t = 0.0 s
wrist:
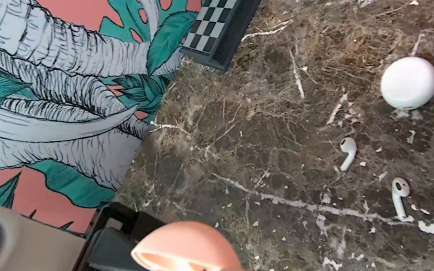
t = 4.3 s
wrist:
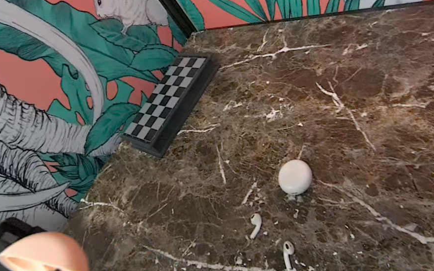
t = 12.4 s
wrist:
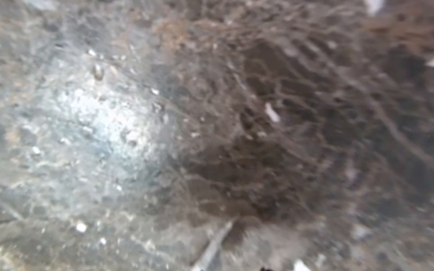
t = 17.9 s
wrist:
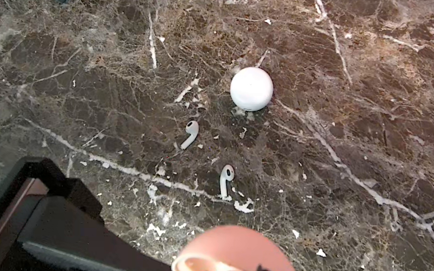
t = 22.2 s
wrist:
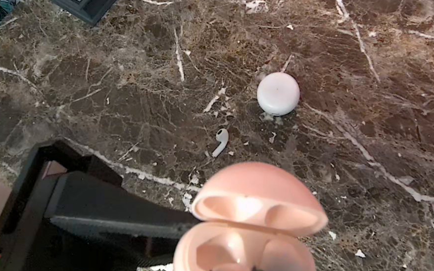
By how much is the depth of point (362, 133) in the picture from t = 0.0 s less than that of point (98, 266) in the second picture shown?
0.289 m

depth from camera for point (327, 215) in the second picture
about 0.446 m

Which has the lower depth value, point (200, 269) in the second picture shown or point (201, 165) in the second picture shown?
point (200, 269) in the second picture shown

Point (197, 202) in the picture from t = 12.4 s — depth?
about 0.111 m

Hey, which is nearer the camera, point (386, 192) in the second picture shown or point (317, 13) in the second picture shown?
point (386, 192) in the second picture shown

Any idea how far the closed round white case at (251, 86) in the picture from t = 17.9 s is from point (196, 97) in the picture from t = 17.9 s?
about 0.072 m

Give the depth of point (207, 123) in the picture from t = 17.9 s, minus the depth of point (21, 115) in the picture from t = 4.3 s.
-0.326 m

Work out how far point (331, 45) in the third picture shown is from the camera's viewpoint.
about 0.091 m

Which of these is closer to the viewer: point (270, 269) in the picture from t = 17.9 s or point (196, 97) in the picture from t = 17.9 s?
point (270, 269) in the picture from t = 17.9 s

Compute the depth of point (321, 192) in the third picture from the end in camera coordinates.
about 0.108 m

